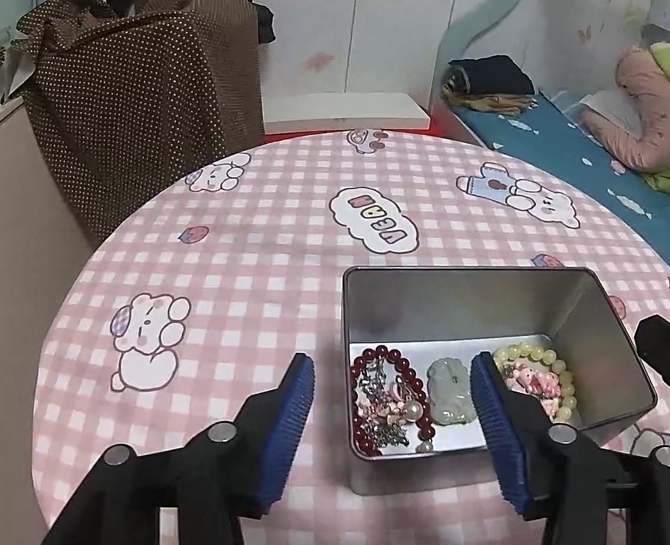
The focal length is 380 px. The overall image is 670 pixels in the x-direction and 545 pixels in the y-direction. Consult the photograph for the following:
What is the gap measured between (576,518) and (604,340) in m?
0.163

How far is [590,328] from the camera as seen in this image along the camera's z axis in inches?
7.15

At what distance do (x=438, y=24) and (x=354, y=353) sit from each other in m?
1.537

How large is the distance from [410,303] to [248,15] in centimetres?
103.2

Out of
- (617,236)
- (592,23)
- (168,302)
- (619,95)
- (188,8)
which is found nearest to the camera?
(168,302)

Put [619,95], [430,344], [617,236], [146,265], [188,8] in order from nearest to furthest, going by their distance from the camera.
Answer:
[430,344] < [146,265] < [617,236] < [188,8] < [619,95]

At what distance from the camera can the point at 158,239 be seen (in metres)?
0.303

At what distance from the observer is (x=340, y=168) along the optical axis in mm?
381

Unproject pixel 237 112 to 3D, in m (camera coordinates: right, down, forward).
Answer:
(-0.255, -0.392, 0.862)

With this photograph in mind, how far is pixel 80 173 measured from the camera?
0.779 metres

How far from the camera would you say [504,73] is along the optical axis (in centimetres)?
121.4

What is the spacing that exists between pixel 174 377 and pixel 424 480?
156 mm

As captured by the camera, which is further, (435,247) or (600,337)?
(435,247)

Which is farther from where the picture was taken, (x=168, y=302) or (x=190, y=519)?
(x=168, y=302)

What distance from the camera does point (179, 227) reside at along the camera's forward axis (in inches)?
12.37

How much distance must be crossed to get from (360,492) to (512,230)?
25.9cm

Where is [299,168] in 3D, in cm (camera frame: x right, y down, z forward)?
(-3.9, -10.7, 38.1)

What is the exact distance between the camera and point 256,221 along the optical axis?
319 mm

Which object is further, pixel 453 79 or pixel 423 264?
pixel 453 79

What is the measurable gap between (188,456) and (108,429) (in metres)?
0.168

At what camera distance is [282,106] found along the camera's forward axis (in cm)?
134.6

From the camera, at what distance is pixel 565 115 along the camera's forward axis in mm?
1358

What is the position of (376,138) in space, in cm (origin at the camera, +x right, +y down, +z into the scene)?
(4.6, -16.0, 42.9)
